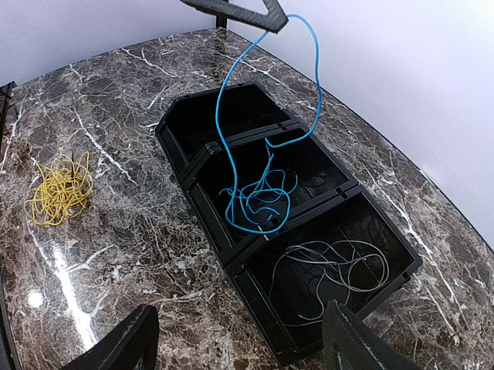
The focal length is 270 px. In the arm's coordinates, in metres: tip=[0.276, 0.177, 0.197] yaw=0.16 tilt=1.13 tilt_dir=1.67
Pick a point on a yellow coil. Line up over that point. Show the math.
Yellow coil: pixel (64, 190)
Spot straight below the gripper: (219, 348)
Gap right in the image ≈ -0.243 m
Gap up in the image ≈ 0.189 m
Image right, in the arm's axes = (cos(yaw), sin(yaw)) = (cos(0.16), sin(0.16)) = (0.987, 0.159)
Image up, in the arm's axes = (-sin(yaw), cos(yaw)) = (-0.159, 0.987)
Move = gap right × image right + gap up × image up = -0.243 × (0.987, 0.159) + 0.189 × (-0.159, 0.987) = (-0.270, 0.148) m
Goal = tip + move = (0.276, 0.177) + (-0.270, 0.148) = (0.006, 0.325) m
Distance to move = √((-0.270)² + 0.148²) = 0.308 m
Already lined up (within 0.02 m)? 0.308 ≥ 0.02, so no
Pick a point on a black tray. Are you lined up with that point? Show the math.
Black tray: pixel (352, 216)
Spot straight below the gripper: (219, 348)
Gap right in the image ≈ 0.156 m
Gap up in the image ≈ 0.145 m
Image right, in the arm's axes = (cos(yaw), sin(yaw)) = (cos(0.16), sin(0.16)) = (0.987, 0.159)
Image up, in the arm's axes = (-sin(yaw), cos(yaw)) = (-0.159, 0.987)
Move = gap right × image right + gap up × image up = 0.156 × (0.987, 0.159) + 0.145 × (-0.159, 0.987) = (0.131, 0.168) m
Goal = tip + move = (0.276, 0.177) + (0.131, 0.168) = (0.407, 0.345) m
Distance to move = √(0.131² + 0.168²) = 0.213 m
Lined up (within 0.02 m)? 0.213 ≥ 0.02, so no
